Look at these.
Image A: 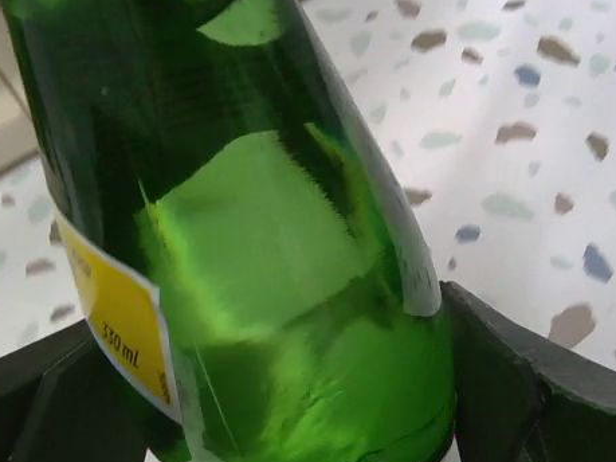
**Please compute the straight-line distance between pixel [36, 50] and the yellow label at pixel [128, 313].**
~0.039 m

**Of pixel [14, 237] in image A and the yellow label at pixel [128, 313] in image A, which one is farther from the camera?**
Pixel [14, 237] in image A

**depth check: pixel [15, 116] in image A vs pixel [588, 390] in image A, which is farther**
Pixel [15, 116] in image A

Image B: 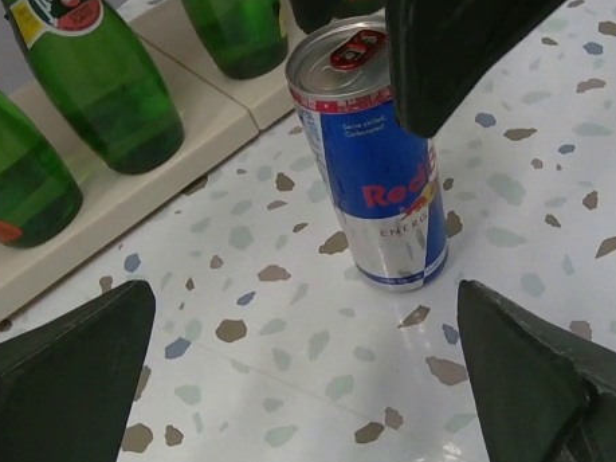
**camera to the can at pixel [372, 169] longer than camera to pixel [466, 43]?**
Yes

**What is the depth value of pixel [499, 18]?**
~0.141 m

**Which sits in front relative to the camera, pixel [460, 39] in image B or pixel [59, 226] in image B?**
Pixel [460, 39] in image B

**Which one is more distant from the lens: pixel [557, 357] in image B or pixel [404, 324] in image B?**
Pixel [404, 324] in image B

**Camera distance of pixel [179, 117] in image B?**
~0.376 m

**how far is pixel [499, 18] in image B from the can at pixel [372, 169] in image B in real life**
~0.080 m

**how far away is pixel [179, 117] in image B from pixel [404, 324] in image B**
~0.220 m

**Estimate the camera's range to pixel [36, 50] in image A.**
~0.069 m

